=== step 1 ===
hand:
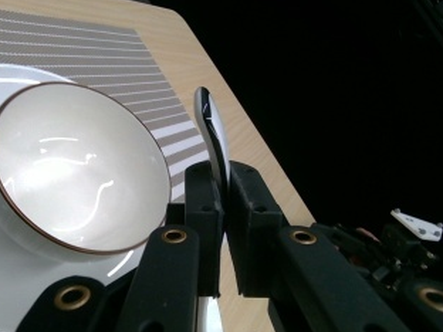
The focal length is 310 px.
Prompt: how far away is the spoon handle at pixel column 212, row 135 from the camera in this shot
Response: Approx. 3.9 inches.

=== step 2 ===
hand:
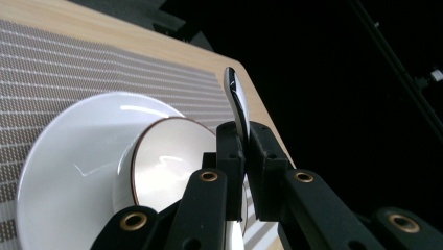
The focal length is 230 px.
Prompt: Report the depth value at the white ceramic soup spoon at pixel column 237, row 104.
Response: Approx. 3.9 inches.

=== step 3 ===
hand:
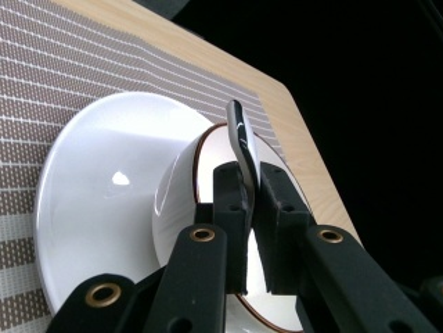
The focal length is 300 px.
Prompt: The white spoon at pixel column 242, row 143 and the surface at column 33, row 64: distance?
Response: Approx. 5.9 inches.

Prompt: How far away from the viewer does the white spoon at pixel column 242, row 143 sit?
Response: Approx. 3.9 inches.

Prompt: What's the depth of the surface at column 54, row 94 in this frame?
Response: Approx. 6.9 inches.

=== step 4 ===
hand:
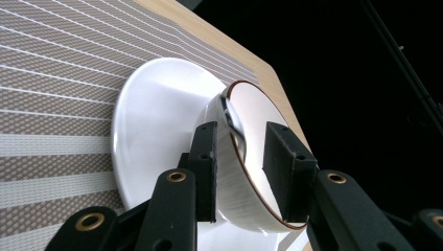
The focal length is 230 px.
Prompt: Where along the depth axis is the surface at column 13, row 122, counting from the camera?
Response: Approx. 4.3 inches.

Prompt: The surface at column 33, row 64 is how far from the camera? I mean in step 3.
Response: Approx. 6.9 inches.

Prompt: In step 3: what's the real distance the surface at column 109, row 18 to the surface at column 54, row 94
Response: Approx. 4.3 inches.

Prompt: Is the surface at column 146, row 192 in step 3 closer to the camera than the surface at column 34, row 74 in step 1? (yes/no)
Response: Yes.

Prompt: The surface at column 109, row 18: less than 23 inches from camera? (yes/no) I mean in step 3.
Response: Yes.

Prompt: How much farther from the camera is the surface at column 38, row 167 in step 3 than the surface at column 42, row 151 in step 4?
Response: 1.4 inches.

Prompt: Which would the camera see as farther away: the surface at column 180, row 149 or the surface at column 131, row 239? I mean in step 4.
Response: The surface at column 180, row 149.

